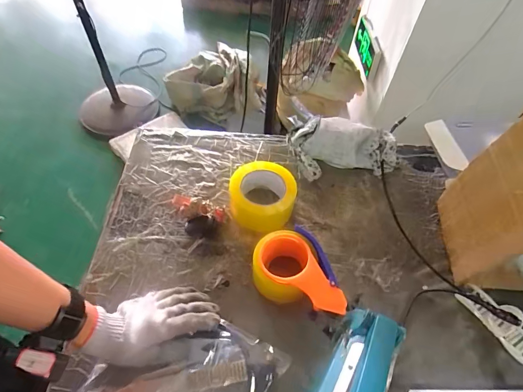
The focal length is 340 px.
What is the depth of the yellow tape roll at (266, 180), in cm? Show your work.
Edge pixels: (262, 160), (262, 234)
Real size ≈ 13.2 cm
Apparent size = 234 - 160 = 74 px
Distance = focal length × real size / apparent size = 340 × 13.2 / 74 = 60.6 cm
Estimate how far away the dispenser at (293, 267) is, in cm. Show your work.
Edge pixels: (280, 229), (341, 315)
Real size ≈ 16.2 cm
Apparent size = √((341 - 280)² + (315 - 229)²) = 105 px
Distance = focal length × real size / apparent size = 340 × 16.2 / 105 = 52.5 cm
